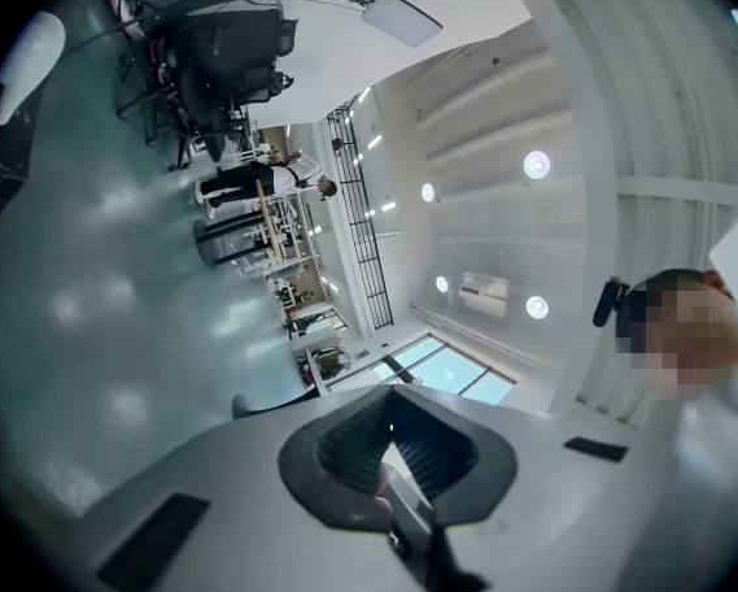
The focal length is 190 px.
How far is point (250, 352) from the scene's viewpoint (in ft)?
7.958

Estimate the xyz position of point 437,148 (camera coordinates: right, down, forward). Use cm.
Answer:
(235.2, -523.8, 563.6)

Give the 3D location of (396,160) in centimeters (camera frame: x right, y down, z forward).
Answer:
(91.2, -492.1, 615.0)

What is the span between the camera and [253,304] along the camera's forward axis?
11.414 ft

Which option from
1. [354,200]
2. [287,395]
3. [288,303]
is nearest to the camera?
[287,395]

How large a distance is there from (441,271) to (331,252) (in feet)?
14.410

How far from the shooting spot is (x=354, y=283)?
673.1cm

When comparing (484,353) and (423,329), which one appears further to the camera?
(423,329)

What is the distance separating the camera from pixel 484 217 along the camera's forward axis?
5.125m

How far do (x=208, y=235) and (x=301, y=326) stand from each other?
6253 mm

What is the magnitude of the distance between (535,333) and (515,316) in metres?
0.783

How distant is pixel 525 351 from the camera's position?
447.3 cm

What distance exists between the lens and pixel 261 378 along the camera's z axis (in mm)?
2411

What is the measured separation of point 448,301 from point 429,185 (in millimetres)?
4353

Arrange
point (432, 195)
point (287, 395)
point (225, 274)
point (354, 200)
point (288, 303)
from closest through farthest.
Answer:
1. point (225, 274)
2. point (287, 395)
3. point (432, 195)
4. point (354, 200)
5. point (288, 303)

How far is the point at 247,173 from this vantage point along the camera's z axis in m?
1.899

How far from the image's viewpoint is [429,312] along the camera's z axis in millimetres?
7278

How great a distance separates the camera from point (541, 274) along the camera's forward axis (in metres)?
4.042

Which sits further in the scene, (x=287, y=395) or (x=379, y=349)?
(x=379, y=349)

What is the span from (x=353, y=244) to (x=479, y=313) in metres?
4.884

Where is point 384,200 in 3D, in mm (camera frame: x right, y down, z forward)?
(591, -3886, 7433)

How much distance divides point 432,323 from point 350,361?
335.1cm
